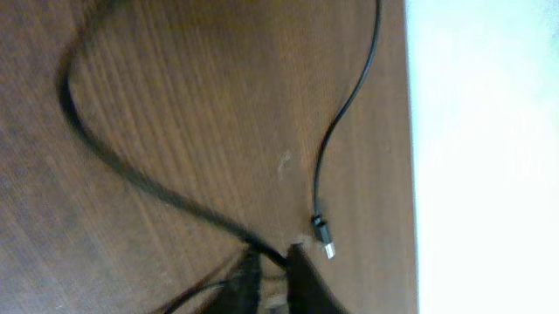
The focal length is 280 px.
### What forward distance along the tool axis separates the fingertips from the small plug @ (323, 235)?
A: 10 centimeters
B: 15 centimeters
A: 10 centimeters

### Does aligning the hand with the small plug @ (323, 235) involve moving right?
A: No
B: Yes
B: Yes

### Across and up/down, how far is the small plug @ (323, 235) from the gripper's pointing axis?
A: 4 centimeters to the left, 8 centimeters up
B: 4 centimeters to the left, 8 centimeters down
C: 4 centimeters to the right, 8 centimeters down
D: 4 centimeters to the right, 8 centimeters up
C: 4 centimeters to the right, 8 centimeters down

